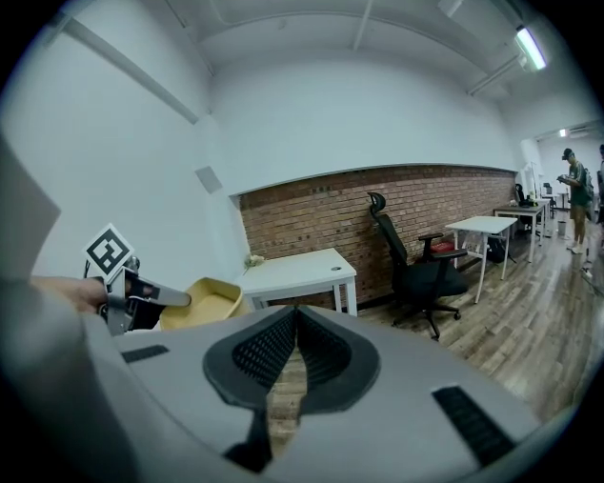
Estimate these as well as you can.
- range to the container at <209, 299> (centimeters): 25
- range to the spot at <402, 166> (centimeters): 123
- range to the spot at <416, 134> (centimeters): 103
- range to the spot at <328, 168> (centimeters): 111
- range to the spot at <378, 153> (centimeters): 108
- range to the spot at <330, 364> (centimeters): 7
